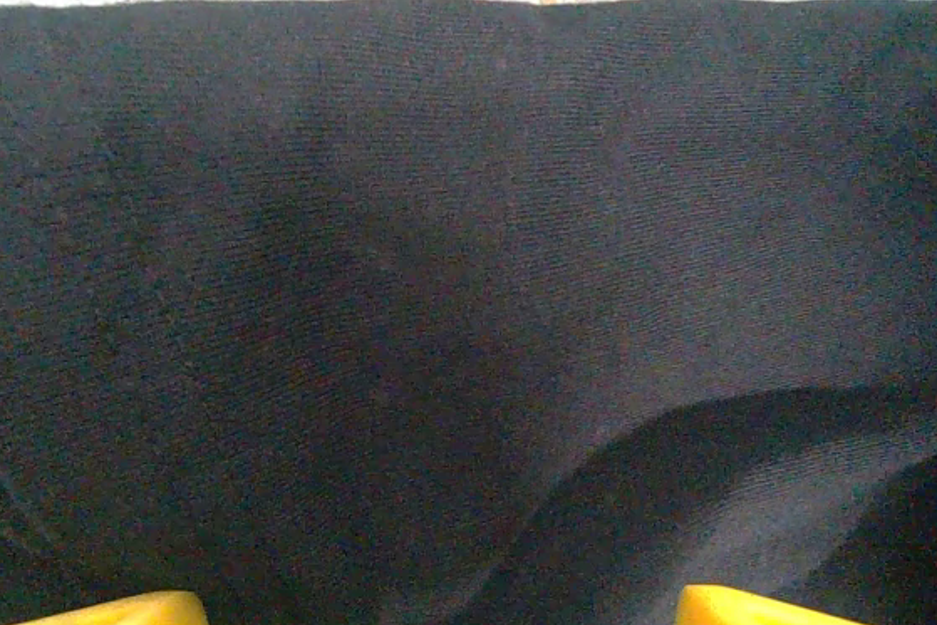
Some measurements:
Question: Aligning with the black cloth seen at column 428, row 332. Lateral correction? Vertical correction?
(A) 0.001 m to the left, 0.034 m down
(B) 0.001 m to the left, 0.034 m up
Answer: B

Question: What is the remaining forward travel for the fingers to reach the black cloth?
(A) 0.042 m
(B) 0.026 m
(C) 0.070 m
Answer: B

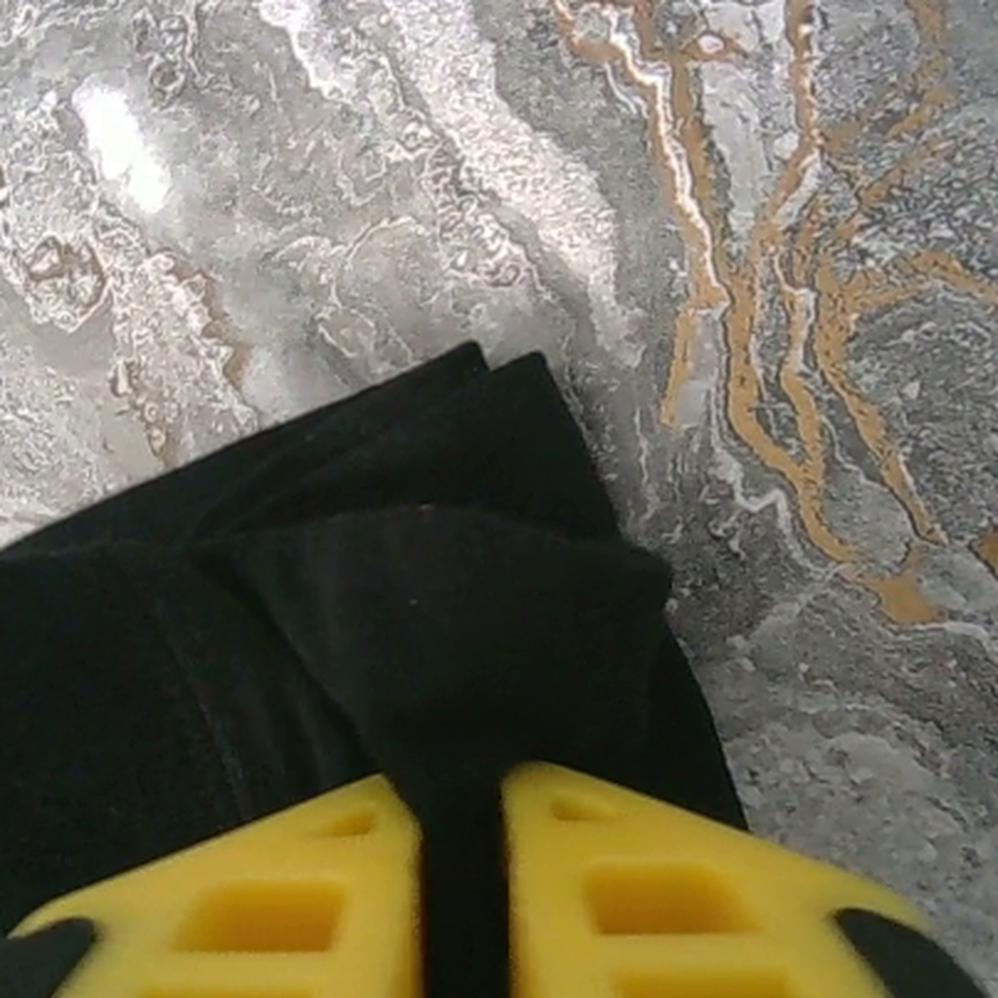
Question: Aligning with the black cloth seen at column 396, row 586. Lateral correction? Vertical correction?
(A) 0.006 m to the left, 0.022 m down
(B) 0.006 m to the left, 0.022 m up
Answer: B

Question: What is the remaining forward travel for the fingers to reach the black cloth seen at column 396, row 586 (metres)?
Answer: 0.007 m

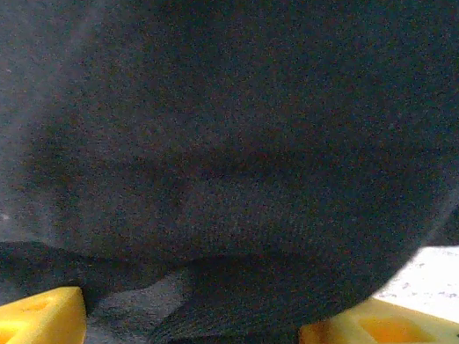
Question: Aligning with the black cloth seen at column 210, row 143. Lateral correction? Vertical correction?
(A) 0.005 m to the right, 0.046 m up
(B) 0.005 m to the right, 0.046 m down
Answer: A

